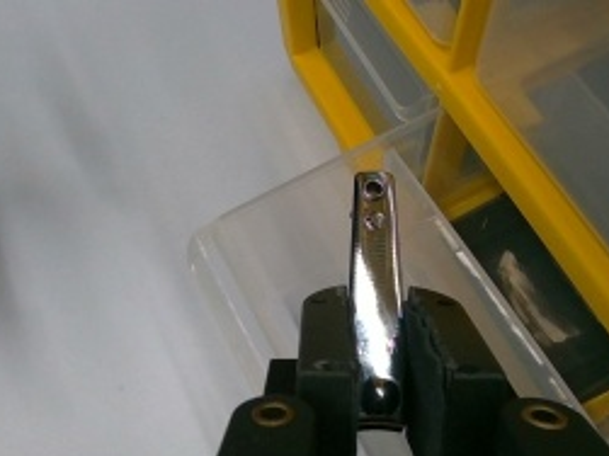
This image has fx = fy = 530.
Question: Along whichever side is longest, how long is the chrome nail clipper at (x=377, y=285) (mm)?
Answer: 48

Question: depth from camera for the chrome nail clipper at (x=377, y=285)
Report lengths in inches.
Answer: 3.6

